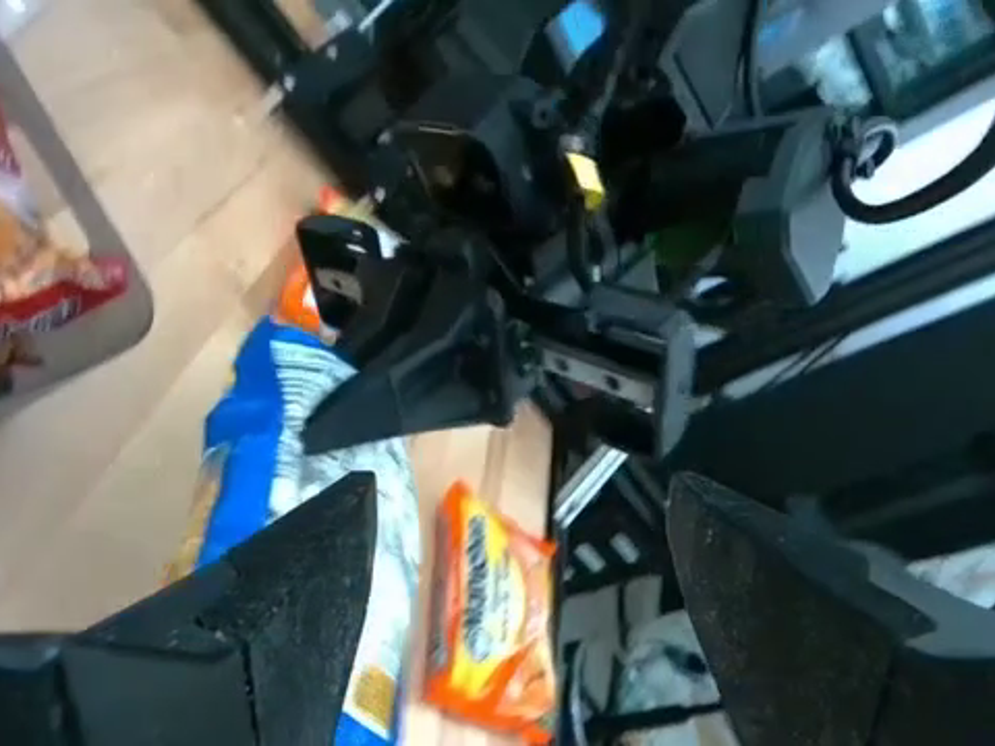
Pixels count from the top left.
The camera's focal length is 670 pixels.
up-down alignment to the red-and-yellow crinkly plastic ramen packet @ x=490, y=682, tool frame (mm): down: 256
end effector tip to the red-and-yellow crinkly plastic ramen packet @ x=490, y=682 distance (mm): 340
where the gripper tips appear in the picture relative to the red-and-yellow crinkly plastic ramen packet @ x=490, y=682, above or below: above
